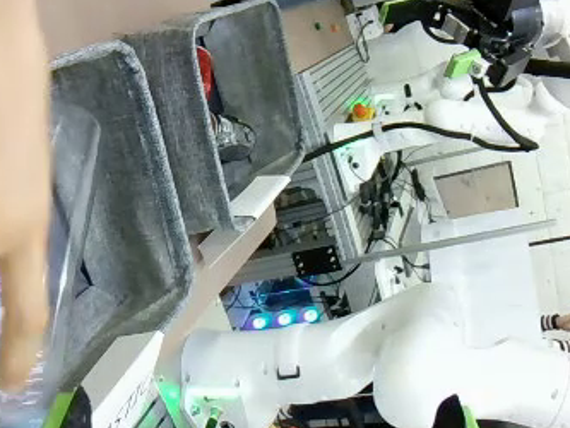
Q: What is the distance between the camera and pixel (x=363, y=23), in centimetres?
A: 262.5 cm, roughly.
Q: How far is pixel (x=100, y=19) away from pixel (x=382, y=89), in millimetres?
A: Around 2041 mm, point to point.
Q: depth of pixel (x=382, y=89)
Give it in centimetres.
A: The depth is 254.3 cm.
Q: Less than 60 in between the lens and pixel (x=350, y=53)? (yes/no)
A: No.
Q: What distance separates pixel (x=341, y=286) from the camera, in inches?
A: Its depth is about 92.2 in.
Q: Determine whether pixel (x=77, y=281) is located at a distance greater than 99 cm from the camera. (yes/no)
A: No.
